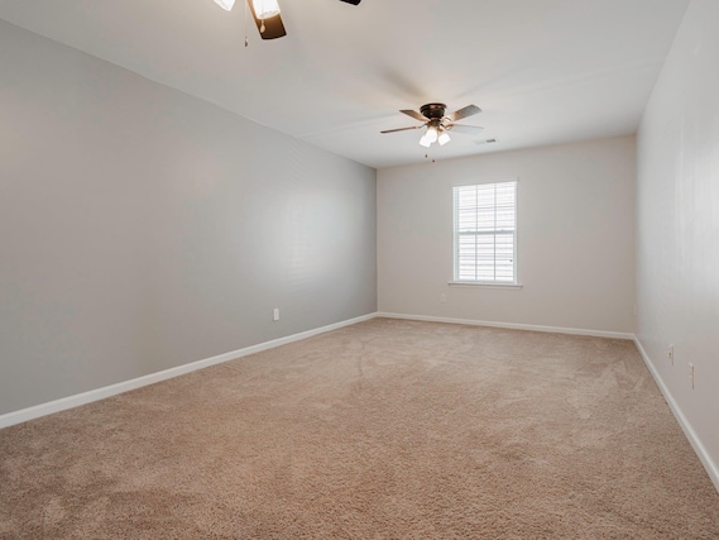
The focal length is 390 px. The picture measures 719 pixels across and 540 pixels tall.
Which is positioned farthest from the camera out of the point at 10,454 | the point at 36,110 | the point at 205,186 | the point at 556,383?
the point at 205,186

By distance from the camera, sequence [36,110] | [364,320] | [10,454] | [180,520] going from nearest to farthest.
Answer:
[180,520] < [10,454] < [36,110] < [364,320]

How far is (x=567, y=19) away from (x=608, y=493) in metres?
2.59

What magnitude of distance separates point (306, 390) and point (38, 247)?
80.5 inches

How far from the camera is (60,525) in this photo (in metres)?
1.56

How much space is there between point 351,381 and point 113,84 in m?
2.93

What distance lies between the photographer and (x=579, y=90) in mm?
3357

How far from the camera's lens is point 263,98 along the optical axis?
362 cm

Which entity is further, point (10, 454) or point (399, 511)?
point (10, 454)

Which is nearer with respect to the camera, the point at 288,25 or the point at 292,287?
the point at 288,25

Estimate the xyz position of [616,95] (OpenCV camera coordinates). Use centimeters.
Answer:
(230, -156, 344)

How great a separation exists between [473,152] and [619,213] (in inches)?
77.5

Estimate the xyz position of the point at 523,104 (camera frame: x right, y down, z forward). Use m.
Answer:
(1.56, -1.57, 3.67)

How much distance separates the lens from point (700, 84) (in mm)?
1929

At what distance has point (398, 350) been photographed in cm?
425

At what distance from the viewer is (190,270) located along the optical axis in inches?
142

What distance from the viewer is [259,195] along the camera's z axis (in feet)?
14.2

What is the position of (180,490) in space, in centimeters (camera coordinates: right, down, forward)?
(-79, 98, 177)

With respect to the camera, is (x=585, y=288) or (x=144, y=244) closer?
(x=144, y=244)

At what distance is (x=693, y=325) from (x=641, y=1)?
1828mm

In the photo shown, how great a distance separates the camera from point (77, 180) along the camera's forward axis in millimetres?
2824

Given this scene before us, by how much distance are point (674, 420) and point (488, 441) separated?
4.04ft

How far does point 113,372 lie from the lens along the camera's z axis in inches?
119
